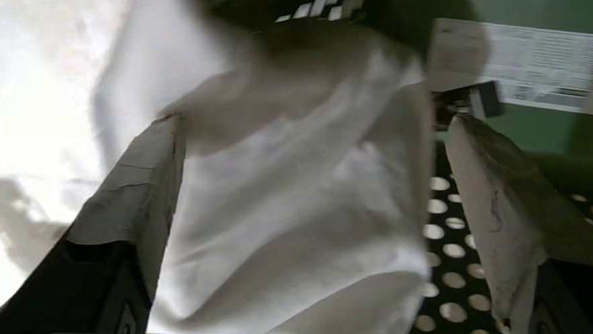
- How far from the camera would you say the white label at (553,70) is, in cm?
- About 39.0 centimetres.
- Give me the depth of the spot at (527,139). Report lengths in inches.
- About 17.1 inches.
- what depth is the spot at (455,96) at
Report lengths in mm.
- Estimated at 428 millimetres.
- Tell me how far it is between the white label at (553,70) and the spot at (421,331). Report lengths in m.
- It's about 0.254 metres.
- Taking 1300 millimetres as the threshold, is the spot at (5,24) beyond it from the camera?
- no
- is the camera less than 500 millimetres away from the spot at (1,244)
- no
